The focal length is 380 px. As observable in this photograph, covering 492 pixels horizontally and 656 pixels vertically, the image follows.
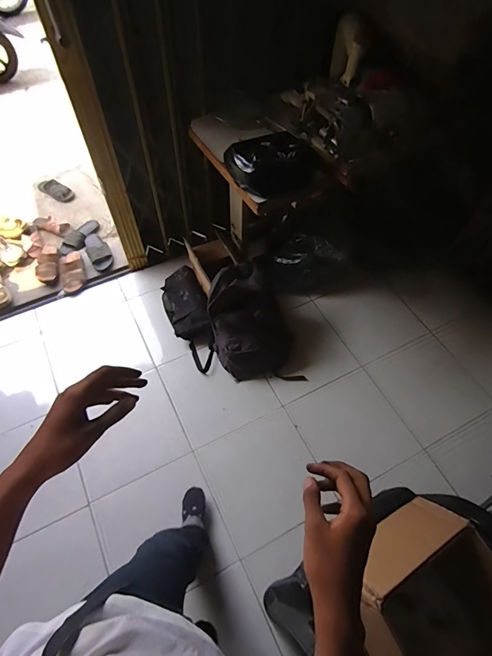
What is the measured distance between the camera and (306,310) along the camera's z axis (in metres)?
1.79

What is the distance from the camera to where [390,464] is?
1.45m

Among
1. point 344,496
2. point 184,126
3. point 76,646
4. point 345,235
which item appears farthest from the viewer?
point 345,235

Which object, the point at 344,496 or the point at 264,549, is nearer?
the point at 344,496

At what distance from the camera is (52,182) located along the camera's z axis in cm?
223.0

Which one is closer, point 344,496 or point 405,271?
point 344,496

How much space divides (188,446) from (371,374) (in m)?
0.83

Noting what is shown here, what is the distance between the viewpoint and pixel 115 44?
1.18m

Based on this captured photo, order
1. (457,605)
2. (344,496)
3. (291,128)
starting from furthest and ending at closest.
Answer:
(291,128), (457,605), (344,496)

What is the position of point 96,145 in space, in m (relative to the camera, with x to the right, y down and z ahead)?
(-0.550, -0.674, 1.392)

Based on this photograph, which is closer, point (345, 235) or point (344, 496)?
point (344, 496)

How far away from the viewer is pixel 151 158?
1.54m

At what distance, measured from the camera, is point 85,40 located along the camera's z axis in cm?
112.8

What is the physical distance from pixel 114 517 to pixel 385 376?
120.4cm

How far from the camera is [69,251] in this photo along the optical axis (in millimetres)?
1979

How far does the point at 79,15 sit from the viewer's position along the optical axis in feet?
3.50

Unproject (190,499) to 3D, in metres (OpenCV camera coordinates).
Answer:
(-0.191, 0.589, 1.303)

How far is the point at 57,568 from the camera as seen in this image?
1.23 metres

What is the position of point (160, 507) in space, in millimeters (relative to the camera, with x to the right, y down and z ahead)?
(-305, 639, 1344)

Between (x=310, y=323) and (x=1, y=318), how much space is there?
1431 millimetres

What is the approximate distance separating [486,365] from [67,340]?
1.90 meters

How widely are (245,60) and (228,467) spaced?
4.894 ft

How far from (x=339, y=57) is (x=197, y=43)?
48.0 cm
